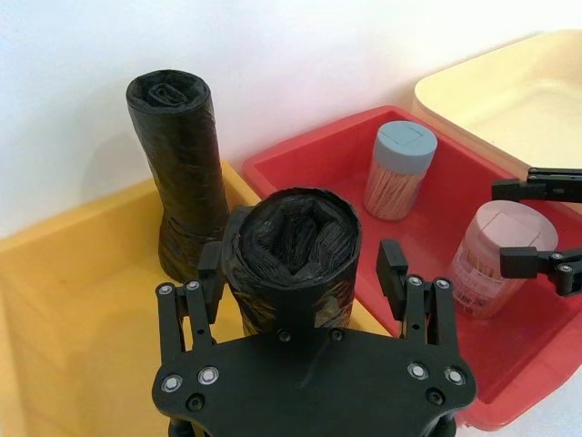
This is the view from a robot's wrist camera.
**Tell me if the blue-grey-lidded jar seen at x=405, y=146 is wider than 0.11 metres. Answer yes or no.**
No

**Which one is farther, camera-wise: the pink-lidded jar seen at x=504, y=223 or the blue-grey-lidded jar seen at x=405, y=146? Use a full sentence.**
Of the pink-lidded jar seen at x=504, y=223 and the blue-grey-lidded jar seen at x=405, y=146, the one sitting further away is the blue-grey-lidded jar.

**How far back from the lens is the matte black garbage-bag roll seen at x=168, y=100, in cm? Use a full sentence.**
The matte black garbage-bag roll seen at x=168, y=100 appears at a camera distance of 18.7 centimetres.

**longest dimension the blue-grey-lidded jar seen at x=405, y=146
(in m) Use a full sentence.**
Along its longest axis, the blue-grey-lidded jar seen at x=405, y=146 measures 0.092 metres.

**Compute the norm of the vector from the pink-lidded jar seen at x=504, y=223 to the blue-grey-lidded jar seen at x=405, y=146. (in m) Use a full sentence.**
Going straight from the pink-lidded jar seen at x=504, y=223 to the blue-grey-lidded jar seen at x=405, y=146 covers 0.099 metres.

